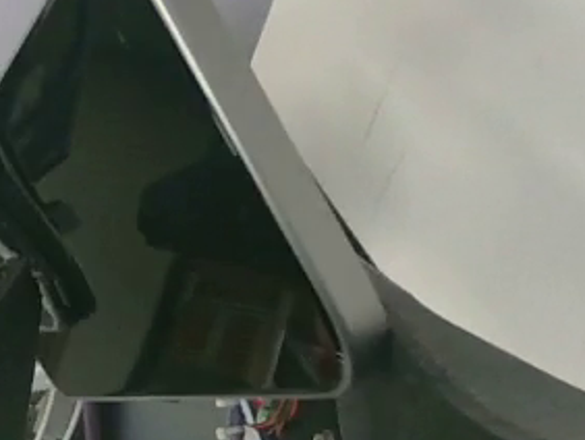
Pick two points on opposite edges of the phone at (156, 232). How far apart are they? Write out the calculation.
Physical span ≈ 6.9 cm
Opposite edges: (35, 21), (248, 394)
Span in the image = √((248 − 35)² + (394 − 21)²) = 430 px
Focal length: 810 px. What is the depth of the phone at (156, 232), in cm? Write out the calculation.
Depth = focal length × physical span ÷ span in the image = 810 × 6.9 ÷ 430 = 13.0 cm
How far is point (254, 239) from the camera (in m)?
0.108
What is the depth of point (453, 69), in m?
0.409
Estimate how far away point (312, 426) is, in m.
0.458
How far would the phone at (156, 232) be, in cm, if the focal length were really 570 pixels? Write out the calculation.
Depth = focal length × physical span ÷ span in the image = 570 × 6.9 ÷ 430 = 9.1 cm
